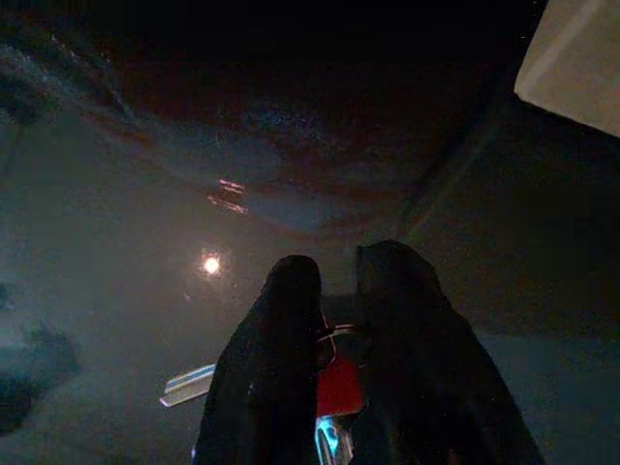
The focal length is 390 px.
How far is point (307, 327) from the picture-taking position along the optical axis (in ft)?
0.225

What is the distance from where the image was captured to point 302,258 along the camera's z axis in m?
0.095

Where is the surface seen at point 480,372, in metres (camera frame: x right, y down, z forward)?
(0.027, 0.023, 0.062)

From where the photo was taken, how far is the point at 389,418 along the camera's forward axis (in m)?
0.066

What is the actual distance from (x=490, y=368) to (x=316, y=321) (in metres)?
0.031

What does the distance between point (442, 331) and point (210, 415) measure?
0.132 feet

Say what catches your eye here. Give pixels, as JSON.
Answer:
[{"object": "keys", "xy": [339, 383]}]

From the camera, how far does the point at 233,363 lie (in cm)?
6.7

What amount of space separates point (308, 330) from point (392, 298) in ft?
0.054

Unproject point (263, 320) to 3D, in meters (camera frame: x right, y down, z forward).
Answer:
(-0.008, 0.016, 0.068)

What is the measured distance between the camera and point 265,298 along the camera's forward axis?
76 millimetres

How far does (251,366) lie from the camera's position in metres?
0.062

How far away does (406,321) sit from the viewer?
0.067 m

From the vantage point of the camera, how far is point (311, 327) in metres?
0.069

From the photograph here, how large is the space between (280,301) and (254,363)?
0.53 inches
